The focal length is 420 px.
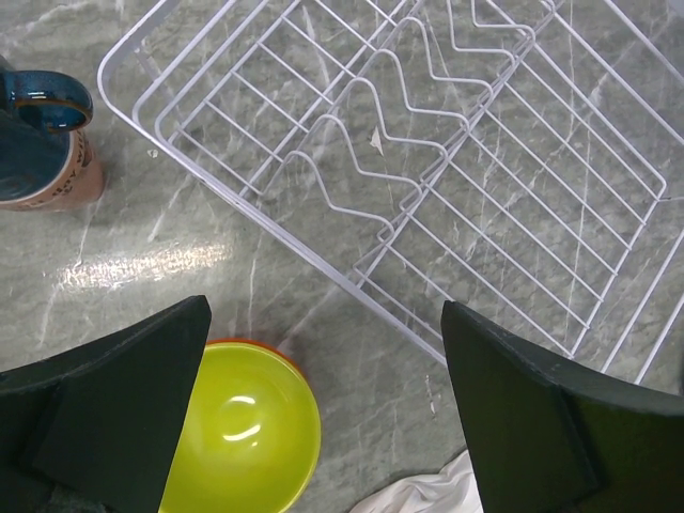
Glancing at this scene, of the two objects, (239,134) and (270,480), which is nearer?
(270,480)

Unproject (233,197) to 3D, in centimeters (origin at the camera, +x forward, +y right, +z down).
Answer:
(32.3, -8.3, -4.8)

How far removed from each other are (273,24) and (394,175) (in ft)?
0.52

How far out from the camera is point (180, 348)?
0.12 meters

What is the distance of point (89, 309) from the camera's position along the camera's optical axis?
0.980 ft

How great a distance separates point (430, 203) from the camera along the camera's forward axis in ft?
1.19

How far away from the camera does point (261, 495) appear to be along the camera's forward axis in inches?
10.29

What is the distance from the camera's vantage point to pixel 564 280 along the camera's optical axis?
0.39 m

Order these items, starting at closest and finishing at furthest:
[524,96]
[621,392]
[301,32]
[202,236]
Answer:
[621,392] → [202,236] → [301,32] → [524,96]

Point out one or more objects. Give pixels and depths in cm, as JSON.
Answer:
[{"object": "orange bowl", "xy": [246, 428], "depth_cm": 28.8}]

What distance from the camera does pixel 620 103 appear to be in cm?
41.3

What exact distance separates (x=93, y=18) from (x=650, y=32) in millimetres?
519

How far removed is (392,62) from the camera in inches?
14.21

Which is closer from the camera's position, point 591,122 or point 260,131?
point 260,131

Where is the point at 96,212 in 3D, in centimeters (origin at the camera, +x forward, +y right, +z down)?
(30.3, -17.8, -3.4)

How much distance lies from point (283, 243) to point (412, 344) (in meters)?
0.14

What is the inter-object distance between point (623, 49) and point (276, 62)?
350 millimetres

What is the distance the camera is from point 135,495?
0.324ft
